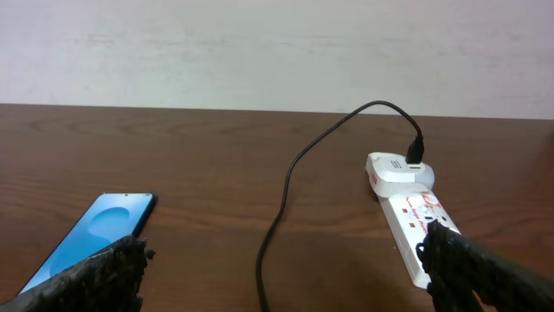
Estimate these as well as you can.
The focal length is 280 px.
**Teleop check — nudging the hand 80 millimetres forward, would it still be short of the phone?**
Yes

**Is it a move to the right to line the TCP up with the phone?**
No

